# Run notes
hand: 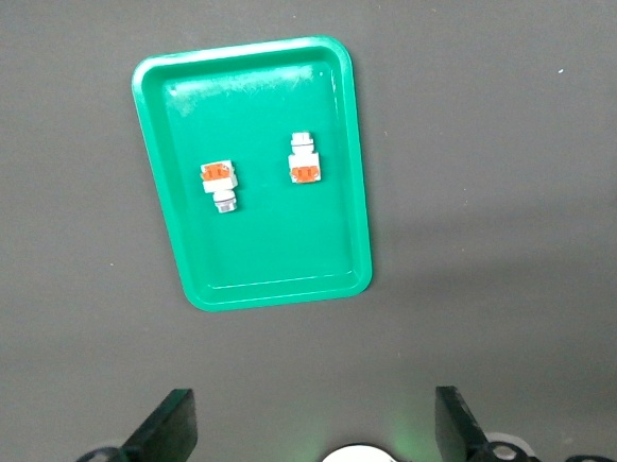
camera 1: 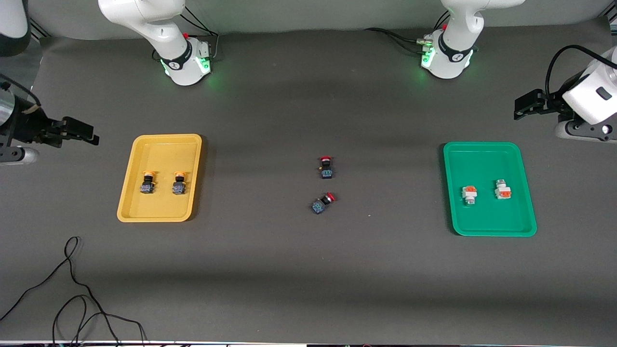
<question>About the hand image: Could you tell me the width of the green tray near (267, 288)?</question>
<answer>Around 10.3 inches</answer>
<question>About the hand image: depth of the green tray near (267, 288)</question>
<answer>Around 23.2 inches</answer>
